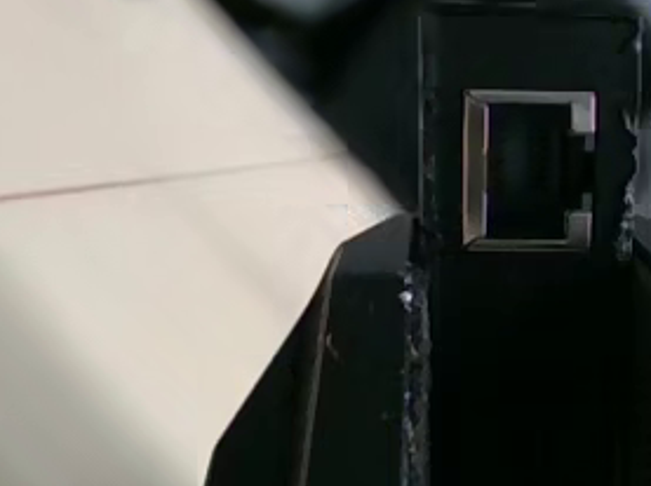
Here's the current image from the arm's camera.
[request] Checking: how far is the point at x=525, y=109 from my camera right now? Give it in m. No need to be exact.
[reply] Around 0.08 m.
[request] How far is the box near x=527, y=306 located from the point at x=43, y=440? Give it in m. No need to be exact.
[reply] The distance is about 0.21 m.
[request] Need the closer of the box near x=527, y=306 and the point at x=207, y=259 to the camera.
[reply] Pretty sure it's the box near x=527, y=306.
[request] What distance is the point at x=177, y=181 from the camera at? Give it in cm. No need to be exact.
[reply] Somewhere near 47 cm.
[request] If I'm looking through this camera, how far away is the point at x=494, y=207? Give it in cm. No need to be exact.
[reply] I'd say 8 cm.
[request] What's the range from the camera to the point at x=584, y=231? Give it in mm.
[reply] About 81 mm from the camera.
